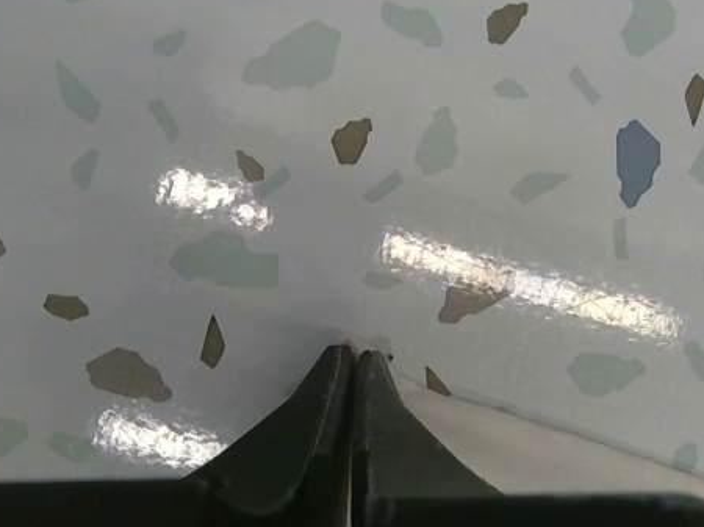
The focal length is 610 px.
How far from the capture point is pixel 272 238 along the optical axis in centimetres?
15.1

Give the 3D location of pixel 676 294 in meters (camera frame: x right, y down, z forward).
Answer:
(0.086, 0.008, 0.156)

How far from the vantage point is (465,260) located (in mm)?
153

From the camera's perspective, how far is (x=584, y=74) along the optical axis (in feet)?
0.495

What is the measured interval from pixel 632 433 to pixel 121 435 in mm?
132

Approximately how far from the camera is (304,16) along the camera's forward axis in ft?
0.484

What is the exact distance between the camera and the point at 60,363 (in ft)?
0.499

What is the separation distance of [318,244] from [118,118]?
5.6 centimetres

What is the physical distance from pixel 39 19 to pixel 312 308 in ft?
0.306

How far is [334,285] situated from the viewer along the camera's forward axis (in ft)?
0.501

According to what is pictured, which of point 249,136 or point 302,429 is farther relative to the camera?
point 249,136

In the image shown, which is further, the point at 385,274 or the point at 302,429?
the point at 385,274

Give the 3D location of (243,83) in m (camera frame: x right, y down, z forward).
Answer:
(-0.026, -0.043, 0.148)

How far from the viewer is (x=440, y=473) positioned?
7.7cm

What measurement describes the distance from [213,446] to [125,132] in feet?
0.262

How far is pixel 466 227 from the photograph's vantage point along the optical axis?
0.153 m

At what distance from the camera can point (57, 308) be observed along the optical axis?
0.151m

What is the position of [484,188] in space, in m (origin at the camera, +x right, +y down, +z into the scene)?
(0.033, -0.019, 0.152)

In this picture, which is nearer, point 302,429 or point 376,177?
point 302,429

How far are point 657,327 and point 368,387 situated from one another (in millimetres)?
89

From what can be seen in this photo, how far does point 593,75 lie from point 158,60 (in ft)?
0.352
